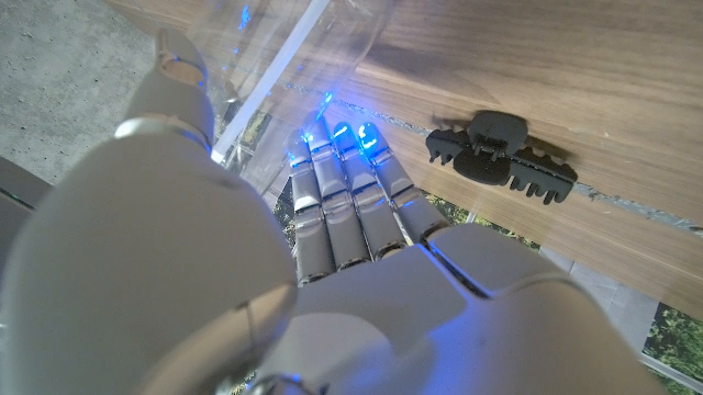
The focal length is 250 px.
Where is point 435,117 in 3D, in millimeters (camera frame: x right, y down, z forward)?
(82, -71, 224)

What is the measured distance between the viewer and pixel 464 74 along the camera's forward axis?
0.512ft

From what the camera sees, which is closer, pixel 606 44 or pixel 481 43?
pixel 606 44

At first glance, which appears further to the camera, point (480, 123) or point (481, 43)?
point (480, 123)

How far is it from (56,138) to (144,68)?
0.249 m

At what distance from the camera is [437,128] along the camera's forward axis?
0.784 ft

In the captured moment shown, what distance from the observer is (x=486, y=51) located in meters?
0.133

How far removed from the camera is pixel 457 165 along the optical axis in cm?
18.6

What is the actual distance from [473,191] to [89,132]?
0.881m

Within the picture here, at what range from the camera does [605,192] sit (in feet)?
0.611

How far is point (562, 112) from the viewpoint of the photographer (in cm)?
14.2

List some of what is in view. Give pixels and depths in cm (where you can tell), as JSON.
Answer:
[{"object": "black hair clip", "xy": [504, 160], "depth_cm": 17.2}, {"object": "clear wall", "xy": [274, 76]}]

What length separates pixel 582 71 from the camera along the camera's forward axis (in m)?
0.115

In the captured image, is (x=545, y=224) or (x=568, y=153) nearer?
(x=568, y=153)

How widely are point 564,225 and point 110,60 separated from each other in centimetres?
93.6

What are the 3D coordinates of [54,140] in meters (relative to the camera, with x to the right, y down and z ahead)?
(-0.688, -0.135, 0.580)

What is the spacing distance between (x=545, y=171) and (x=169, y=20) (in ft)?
1.784

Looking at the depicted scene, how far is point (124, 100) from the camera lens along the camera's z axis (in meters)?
0.641
